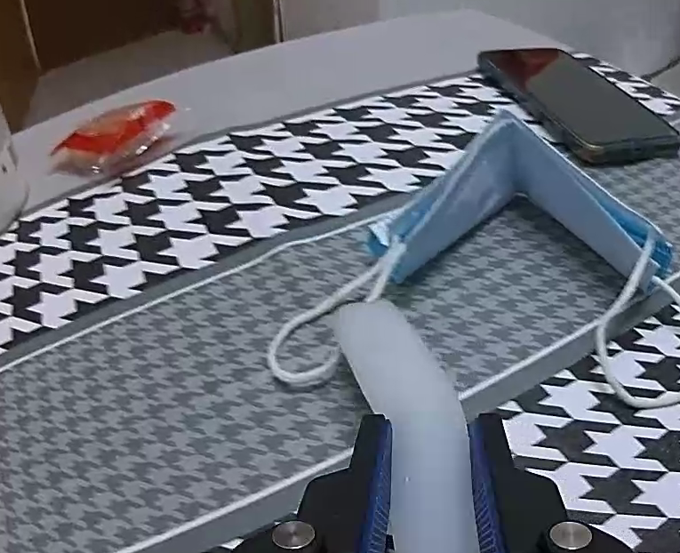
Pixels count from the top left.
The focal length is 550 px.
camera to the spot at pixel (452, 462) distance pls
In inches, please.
Close to 4.9 in.

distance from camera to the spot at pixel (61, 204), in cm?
Roughly 30.4 cm from the viewpoint.

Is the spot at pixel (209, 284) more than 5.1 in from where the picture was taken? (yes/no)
Yes

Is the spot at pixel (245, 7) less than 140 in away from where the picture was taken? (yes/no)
Yes

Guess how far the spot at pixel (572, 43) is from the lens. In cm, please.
Looks like 153.2 cm.

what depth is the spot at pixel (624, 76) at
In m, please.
Maybe 0.380 m.

